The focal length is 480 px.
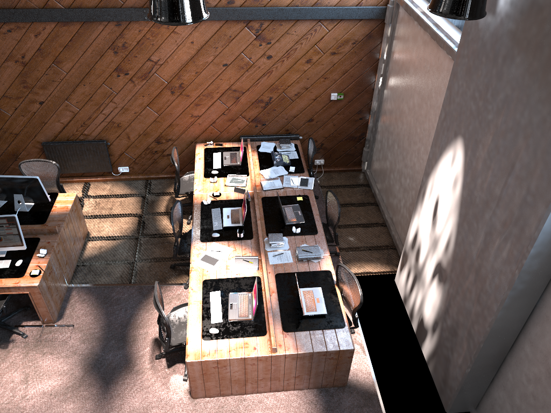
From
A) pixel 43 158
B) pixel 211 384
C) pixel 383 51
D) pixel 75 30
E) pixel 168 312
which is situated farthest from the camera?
pixel 43 158

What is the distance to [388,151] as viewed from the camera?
7529mm

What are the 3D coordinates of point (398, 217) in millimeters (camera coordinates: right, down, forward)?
(1858, 166, 7180)

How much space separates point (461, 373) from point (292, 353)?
167cm

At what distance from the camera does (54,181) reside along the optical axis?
279 inches

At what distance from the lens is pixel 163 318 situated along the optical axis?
4877mm

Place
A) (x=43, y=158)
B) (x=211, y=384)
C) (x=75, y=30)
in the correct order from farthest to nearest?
(x=43, y=158) → (x=75, y=30) → (x=211, y=384)

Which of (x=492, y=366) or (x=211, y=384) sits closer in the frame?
(x=492, y=366)

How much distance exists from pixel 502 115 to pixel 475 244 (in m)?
1.19

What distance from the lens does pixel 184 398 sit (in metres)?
5.26

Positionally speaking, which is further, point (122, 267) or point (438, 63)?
point (122, 267)

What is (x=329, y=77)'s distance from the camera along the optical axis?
297 inches

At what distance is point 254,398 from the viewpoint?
17.3 ft

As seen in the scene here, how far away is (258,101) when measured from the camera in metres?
7.69

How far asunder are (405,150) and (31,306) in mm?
5460

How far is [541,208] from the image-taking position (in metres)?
3.37

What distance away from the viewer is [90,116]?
757 cm

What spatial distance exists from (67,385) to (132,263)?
6.29 ft

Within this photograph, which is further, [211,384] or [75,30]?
[75,30]

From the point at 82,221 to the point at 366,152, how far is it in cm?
479

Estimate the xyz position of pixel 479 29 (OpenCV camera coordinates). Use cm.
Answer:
(174, -151, 407)

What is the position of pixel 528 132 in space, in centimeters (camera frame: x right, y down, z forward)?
(184, -54, 348)

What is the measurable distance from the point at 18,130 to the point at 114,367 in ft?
14.2
